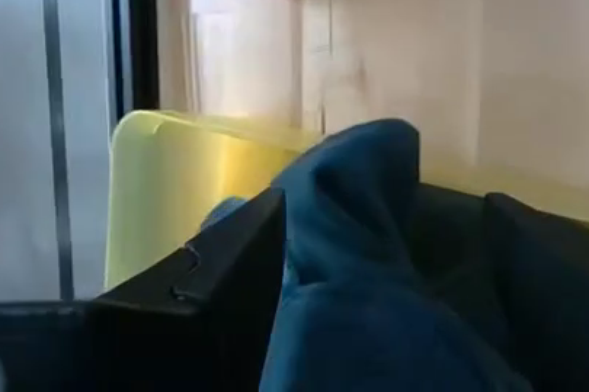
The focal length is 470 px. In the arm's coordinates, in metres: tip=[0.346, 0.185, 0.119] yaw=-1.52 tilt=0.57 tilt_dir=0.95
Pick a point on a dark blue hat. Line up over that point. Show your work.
Dark blue hat: at (352, 183)
Going straight down, the gripper lands at: (490, 177)
Offset right in the picture ≈ -0.017 m
Offset up in the picture ≈ 0.007 m
Picture right, in the arm's axes = (cos(yaw), sin(yaw)) = (cos(-1.52), sin(-1.52)) = (0.051, -0.999)
Picture up, in the arm's axes = (-sin(yaw), cos(yaw)) = (0.999, 0.051)
Move = offset right * picture right + offset up * picture up = -0.017 * (0.051, -0.999) + 0.007 * (0.999, 0.051) = (0.006, 0.017) m
Goal = tip + move = (0.346, 0.185) + (0.006, 0.017) = (0.352, 0.202) m
Distance to move = sqrt(0.006^2 + 0.017^2) = 0.018 m
Lined up before moving (within 0.02 m)? 0.018 < 0.02, so yes
